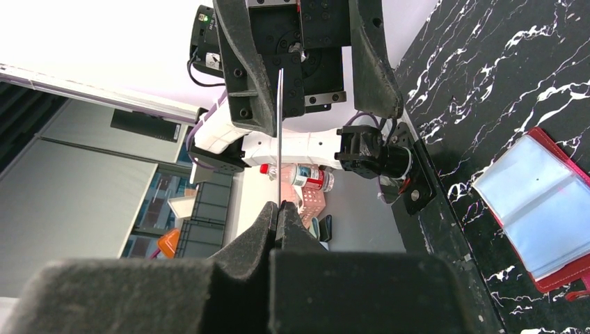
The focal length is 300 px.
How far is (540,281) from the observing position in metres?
0.314

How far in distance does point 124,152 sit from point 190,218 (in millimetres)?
1182

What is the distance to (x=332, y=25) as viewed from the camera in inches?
9.17

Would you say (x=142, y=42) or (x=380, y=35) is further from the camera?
(x=142, y=42)

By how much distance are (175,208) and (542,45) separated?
2.525 meters

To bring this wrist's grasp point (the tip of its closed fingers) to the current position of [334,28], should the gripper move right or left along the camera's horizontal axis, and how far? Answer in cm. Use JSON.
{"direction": "right", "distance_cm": 3.8}

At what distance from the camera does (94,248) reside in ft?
8.345

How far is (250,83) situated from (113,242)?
2927 millimetres

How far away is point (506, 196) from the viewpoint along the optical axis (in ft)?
1.191

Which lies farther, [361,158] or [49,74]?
[49,74]

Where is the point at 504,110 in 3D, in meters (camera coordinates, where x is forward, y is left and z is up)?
(0.406, -0.284, 0.081)

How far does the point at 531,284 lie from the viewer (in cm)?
32.6

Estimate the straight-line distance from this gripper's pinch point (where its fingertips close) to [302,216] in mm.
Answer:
814

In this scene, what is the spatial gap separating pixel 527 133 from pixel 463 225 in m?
0.147

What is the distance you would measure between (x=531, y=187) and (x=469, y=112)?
0.168m

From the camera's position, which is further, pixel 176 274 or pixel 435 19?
pixel 435 19

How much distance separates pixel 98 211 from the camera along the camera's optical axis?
270.1cm

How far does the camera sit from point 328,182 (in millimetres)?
931

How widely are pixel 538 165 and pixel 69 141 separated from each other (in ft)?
11.923

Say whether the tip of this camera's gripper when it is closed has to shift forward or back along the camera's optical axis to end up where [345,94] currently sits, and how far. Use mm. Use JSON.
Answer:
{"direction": "forward", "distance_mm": 109}

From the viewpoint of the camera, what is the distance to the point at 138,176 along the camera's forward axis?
9.720ft

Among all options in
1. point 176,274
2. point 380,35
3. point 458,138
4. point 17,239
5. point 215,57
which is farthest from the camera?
point 17,239

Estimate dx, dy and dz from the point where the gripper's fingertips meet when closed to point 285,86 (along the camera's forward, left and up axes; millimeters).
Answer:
(88, 0, 83)

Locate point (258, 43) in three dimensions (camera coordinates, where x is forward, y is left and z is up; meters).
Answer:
(0.236, 0.029, 0.099)

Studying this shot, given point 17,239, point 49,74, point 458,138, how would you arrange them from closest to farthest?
point 458,138 < point 49,74 < point 17,239

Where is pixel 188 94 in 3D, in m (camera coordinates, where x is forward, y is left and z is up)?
(0.810, 0.287, 0.202)

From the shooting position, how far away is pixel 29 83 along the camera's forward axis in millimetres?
758
